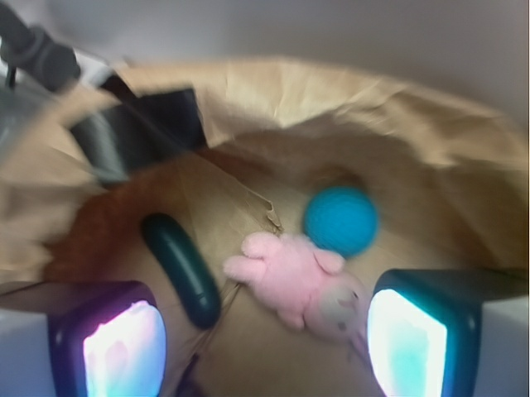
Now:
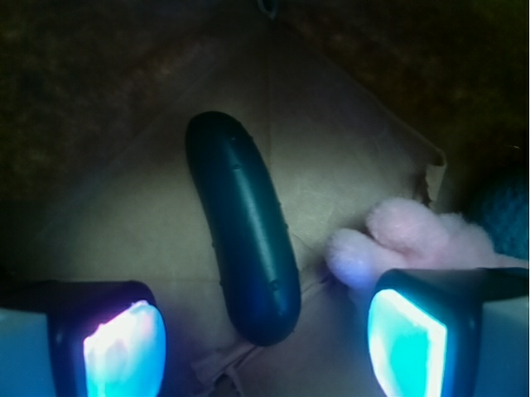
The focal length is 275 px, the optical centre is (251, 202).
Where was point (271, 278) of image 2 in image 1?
[198, 292]
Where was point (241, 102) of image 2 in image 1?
[168, 198]
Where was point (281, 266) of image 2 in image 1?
[204, 285]
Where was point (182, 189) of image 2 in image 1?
[148, 258]
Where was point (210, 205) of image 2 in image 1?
[163, 264]
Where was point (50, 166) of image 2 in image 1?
[69, 266]
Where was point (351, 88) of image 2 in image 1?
[227, 171]
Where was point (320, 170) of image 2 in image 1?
[221, 224]
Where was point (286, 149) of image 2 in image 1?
[199, 218]
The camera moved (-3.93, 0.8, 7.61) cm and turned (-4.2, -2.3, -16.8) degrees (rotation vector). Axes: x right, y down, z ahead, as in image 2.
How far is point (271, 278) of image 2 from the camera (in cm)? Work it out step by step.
Same point in image 1: (198, 292)
Lens distortion: small
Without the rotation = (198, 292) rotated by (4.2, 2.3, 16.8) degrees = (190, 253)
Parallax in x = 190 - 271 = -81 px
Pixels from centre = 190 - 251 = -61 px
Depth = (focal length × move right - pixels from centre × move ahead) / parallax = (275 × (-3.93) - (-61) × 7.61) / (-81) = (-1080.75 - (-464.21)) / (-81) = -616.54 / (-81) = 7.6 cm
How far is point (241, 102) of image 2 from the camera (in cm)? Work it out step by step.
Same point in image 1: (168, 198)
Lens distortion: small
Without the rotation = (168, 198) rotated by (4.2, 2.3, 16.8) degrees = (187, 156)
Parallax in x = 187 - 241 = -54 px
Pixels from centre = 187 - 251 = -64 px
Depth = (focal length × move right - pixels from centre × move ahead) / parallax = (275 × (-3.93) - (-64) × 7.61) / (-54) = (-1080.75 - (-487.04)) / (-54) = -593.71 / (-54) = 11.0 cm
